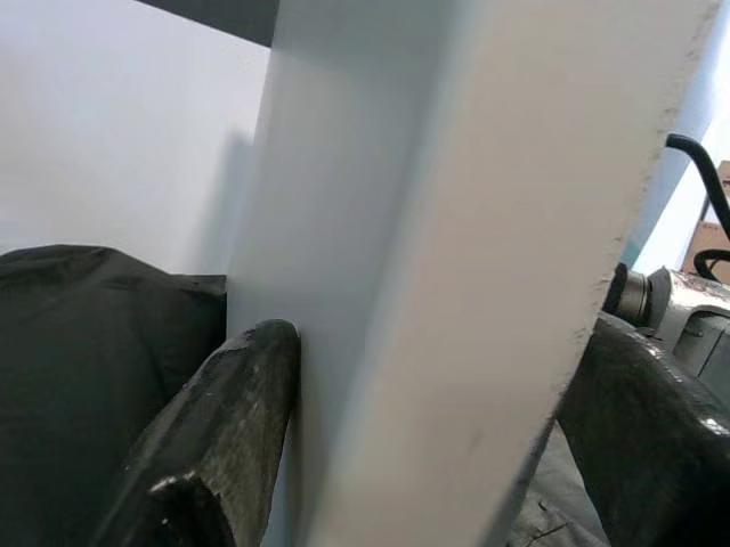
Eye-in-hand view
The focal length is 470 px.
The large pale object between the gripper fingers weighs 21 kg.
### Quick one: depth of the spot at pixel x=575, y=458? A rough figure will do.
About 3 inches.

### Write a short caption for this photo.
A gripper's two dark fingers on either side of a large pale block-like object.

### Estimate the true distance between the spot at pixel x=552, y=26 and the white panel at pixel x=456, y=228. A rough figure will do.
About 1 inch apart.

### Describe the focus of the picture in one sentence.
The image is somewhat soft, with the large pale surfaces in the middle looking blurry.

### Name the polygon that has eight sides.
An octagon

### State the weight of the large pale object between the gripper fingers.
21 kg

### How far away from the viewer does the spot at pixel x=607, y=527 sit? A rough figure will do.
It's roughly 3 inches from the lens.

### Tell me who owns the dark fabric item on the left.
The photo doesn't show who owns the dark fabric, so I can't tell.

